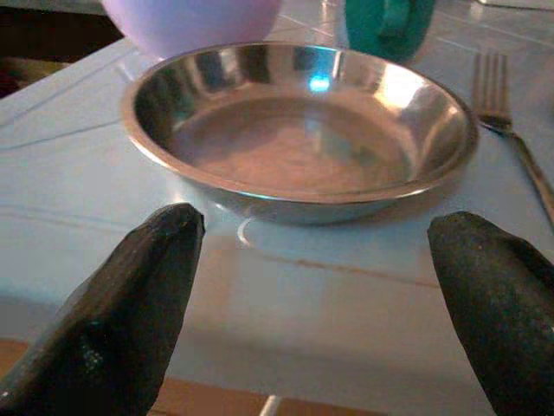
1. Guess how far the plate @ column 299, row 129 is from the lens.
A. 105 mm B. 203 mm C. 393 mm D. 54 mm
B.
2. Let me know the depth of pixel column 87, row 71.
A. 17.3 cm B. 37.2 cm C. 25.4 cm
C.
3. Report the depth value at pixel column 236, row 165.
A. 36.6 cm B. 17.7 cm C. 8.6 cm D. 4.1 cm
B.
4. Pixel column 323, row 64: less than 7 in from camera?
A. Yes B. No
B.
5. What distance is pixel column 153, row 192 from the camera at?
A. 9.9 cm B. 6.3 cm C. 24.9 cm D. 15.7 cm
D.
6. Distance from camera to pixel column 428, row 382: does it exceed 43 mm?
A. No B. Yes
B.
